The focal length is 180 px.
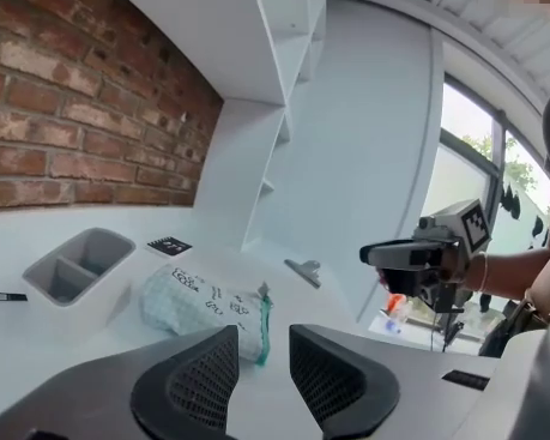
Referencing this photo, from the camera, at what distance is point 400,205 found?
3.107 ft

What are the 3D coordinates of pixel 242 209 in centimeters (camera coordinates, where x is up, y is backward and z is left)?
(3.7, -60.3, 10.8)

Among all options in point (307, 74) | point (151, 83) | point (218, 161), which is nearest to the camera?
point (151, 83)

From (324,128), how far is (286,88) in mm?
431

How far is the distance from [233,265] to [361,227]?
77.5 centimetres

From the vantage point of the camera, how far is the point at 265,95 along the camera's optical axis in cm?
52.4

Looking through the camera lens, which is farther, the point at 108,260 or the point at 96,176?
the point at 96,176

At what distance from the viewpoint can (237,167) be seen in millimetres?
597

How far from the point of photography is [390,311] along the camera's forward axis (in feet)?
4.010

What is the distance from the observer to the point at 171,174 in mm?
594

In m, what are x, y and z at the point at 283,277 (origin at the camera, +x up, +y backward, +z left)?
(-0.162, -0.495, -0.025)

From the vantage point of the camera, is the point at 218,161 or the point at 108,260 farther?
the point at 218,161

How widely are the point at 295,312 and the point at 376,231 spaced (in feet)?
2.728

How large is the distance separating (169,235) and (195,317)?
0.381 meters

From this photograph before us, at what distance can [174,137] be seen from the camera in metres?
0.541

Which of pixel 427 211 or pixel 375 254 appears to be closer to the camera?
pixel 375 254

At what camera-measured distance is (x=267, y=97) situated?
1.759 ft

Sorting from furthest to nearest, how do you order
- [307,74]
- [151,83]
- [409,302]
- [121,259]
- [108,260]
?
1. [409,302]
2. [307,74]
3. [151,83]
4. [108,260]
5. [121,259]

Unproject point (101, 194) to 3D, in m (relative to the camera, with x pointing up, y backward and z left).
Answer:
(0.075, -0.344, 0.433)

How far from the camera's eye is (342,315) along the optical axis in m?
0.376

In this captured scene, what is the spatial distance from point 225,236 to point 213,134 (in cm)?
37.0

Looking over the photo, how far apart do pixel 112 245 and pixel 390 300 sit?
1731 mm

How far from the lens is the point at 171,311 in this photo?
0.177 meters
